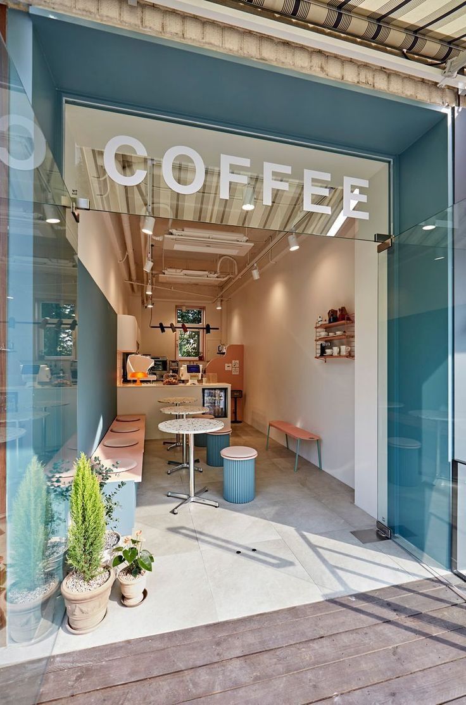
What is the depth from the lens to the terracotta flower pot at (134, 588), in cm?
211.9
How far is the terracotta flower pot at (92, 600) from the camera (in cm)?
190.7
